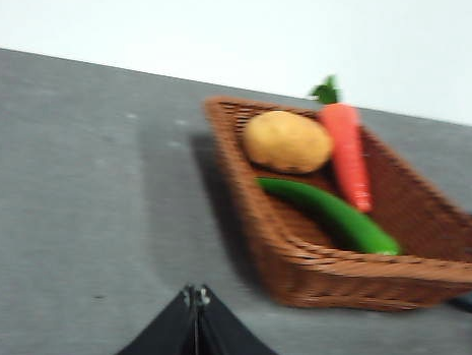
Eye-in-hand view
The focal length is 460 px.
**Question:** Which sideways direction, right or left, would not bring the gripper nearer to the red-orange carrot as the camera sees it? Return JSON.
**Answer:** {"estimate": "left"}

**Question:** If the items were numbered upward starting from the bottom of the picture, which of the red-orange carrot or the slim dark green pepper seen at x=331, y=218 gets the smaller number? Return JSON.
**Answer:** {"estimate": "the slim dark green pepper"}

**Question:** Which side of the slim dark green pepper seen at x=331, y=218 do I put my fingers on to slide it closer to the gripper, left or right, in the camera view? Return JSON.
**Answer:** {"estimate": "right"}

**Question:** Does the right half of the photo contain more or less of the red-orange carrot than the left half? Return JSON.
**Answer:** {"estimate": "more"}

